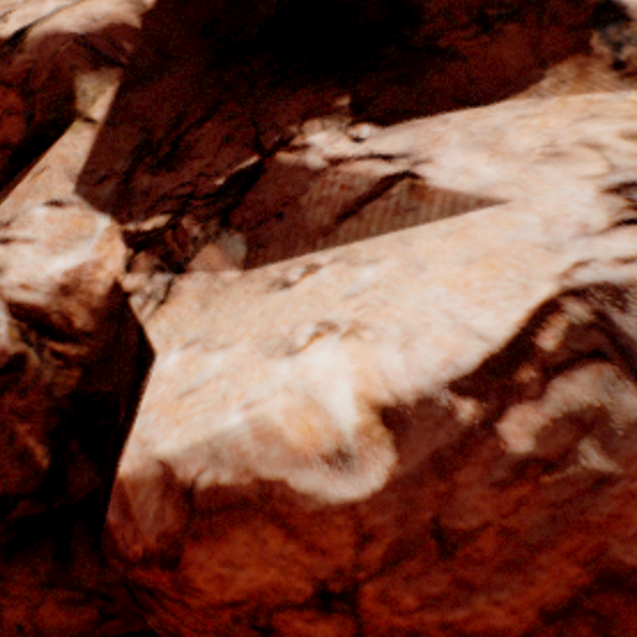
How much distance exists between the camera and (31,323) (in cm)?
1055

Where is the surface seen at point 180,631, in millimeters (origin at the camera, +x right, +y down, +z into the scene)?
(-1475, 3085, 8262)

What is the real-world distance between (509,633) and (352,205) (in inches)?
220

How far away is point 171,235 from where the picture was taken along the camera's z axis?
37.4 ft

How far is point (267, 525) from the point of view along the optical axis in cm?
688

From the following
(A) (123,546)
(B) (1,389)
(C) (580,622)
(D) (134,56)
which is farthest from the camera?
(D) (134,56)

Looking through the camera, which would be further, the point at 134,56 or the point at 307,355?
the point at 134,56

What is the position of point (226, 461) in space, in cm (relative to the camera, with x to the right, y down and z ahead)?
(-91, 128, 734)

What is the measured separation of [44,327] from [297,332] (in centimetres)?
419

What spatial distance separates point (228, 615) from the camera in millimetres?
7528

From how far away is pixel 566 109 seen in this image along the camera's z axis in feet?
35.7

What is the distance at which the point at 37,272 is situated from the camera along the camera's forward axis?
35.3 ft

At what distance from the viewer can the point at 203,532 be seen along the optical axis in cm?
718

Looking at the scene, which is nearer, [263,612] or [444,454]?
[444,454]

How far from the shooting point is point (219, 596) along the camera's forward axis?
7.35 metres

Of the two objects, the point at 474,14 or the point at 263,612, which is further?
the point at 474,14

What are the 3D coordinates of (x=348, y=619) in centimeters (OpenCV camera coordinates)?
(20, 253, 726)

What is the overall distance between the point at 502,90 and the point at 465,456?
274 inches

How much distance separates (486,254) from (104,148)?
7.41m

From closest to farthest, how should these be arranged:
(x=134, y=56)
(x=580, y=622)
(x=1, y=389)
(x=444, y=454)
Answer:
(x=444, y=454)
(x=580, y=622)
(x=1, y=389)
(x=134, y=56)

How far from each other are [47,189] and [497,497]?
861 cm

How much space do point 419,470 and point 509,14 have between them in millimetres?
8639

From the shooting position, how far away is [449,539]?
22.5ft
